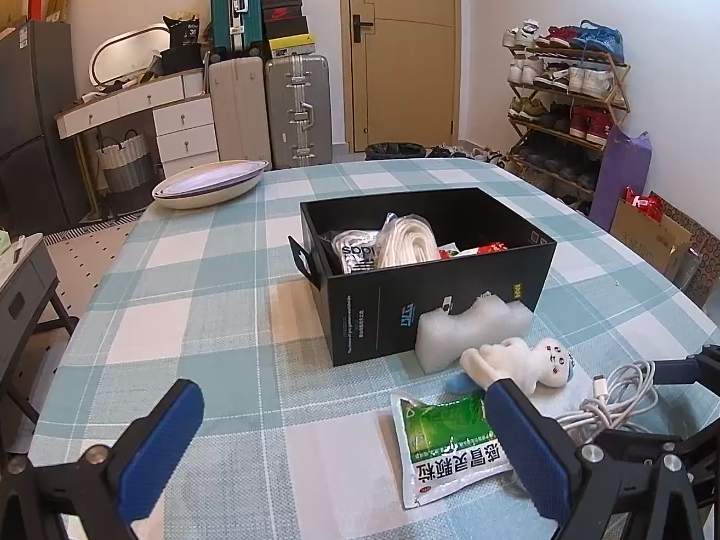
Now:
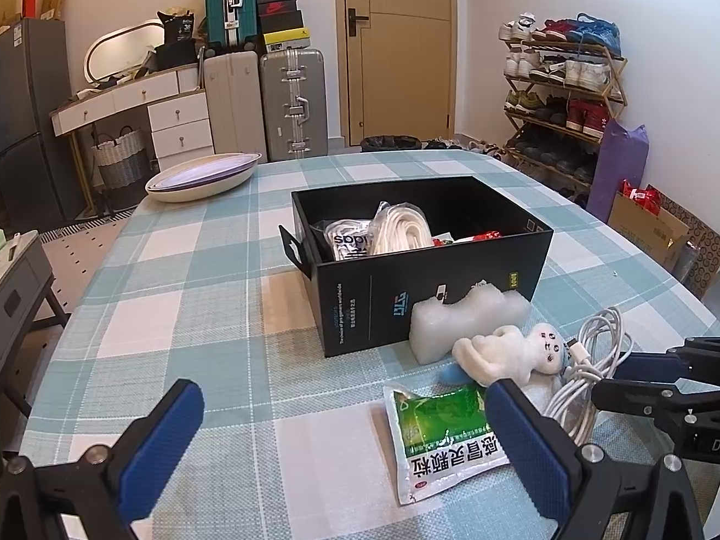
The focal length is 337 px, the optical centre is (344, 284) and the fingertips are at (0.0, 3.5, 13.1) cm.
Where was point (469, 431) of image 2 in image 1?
[473, 438]
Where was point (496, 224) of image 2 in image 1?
[501, 236]
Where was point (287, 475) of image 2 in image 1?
[296, 481]
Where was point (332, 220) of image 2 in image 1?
[340, 230]
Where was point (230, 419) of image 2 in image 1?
[240, 426]
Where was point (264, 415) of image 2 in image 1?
[274, 423]
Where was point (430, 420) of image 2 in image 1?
[436, 427]
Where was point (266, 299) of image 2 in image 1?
[274, 307]
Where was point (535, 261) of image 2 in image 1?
[538, 273]
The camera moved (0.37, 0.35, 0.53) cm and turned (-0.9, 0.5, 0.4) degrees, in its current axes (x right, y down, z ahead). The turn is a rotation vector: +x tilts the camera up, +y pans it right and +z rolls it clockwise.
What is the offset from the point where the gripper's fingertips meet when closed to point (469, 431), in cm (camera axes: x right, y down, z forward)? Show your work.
Match in image 1: (473, 438)
Lens distortion: too large to triangulate
Estimated depth ≈ 16.4 cm
Right of the camera ≈ 6.9 cm
Down from the camera ≈ 8.1 cm
Offset = (right, down, depth) − fingertips = (6.9, 8.1, 16.4) − (0.0, 3.5, 13.1) = (6.9, 4.6, 3.3) cm
Between the fingers? no
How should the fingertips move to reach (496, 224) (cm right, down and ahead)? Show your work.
Match in image 1: (501, 236)
Lens distortion: small
Without the rotation = (501, 236) rotated by (0.9, -0.5, -0.4) degrees = (497, 230)
Parallax in y = 230 − 224 = 6 px, too small to triangulate
Estimated depth ≈ 28.0 cm
Right of the camera ≈ 13.8 cm
Down from the camera ≈ -5.4 cm
Offset = (right, down, depth) − fingertips = (13.8, -5.4, 28.0) − (0.0, 3.5, 13.1) = (13.8, -8.9, 14.9) cm
Between the fingers? no
